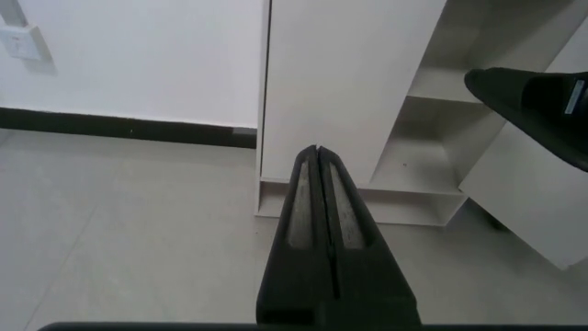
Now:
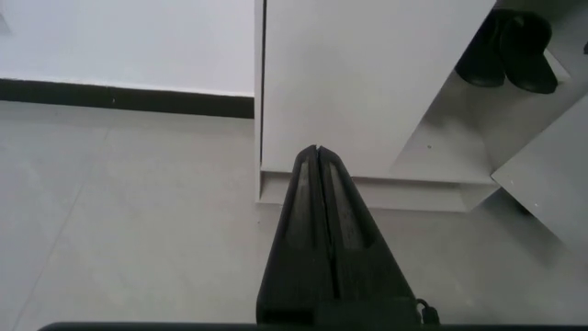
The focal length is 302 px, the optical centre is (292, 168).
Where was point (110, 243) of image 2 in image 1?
[123, 248]
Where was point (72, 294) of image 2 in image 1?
[86, 292]
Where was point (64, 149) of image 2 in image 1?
[85, 170]
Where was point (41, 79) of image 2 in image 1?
[72, 112]
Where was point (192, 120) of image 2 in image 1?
[199, 149]
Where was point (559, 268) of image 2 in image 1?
[530, 273]
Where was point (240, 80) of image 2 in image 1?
[243, 112]
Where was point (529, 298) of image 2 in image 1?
[505, 299]
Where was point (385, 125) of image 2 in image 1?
[363, 137]
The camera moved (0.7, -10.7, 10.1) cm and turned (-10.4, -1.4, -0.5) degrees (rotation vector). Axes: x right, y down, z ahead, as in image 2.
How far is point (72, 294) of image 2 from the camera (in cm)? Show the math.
Same point in image 1: (86, 292)
Lens distortion: small
Corrected for the turn = (86, 292) rotated by (10.4, 1.4, 0.5) degrees = (106, 229)
Parallax in y = 229 - 294 = -65 px
Pixels from centre = 229 - 168 = 61 px
Depth = (focal length * move down - pixels from centre * move ahead) / parallax = (302 * (-10.7) - 61 * 10.1) / (-65) = (-3231.4 - 616.1) / (-65) = -3847.5 / (-65) = 59.2 cm
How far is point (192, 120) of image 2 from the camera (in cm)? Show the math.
Same point in image 1: (199, 149)
Lens distortion: small
Corrected for the turn = (199, 149) rotated by (10.4, 1.4, 0.5) degrees = (205, 92)
Parallax in y = 92 - 120 = -28 px
Pixels from centre = 92 - 168 = -76 px
Depth = (focal length * move down - pixels from centre * move ahead) / parallax = (302 * (-10.7) - (-76) * 10.1) / (-28) = (-3231.4 - (-767.6)) / (-28) = -2463.8 / (-28) = 88.0 cm
